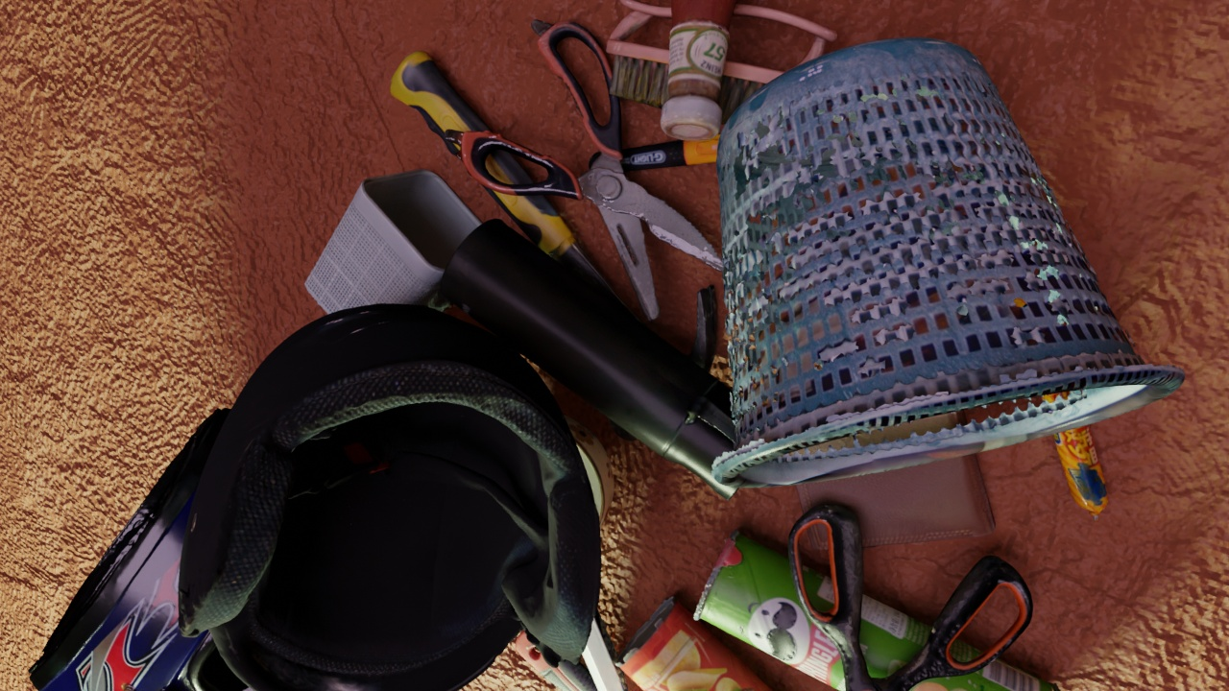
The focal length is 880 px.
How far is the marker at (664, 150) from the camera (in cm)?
60.3
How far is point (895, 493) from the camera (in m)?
0.580
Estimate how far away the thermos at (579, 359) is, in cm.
58.6
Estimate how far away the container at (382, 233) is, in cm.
67.3
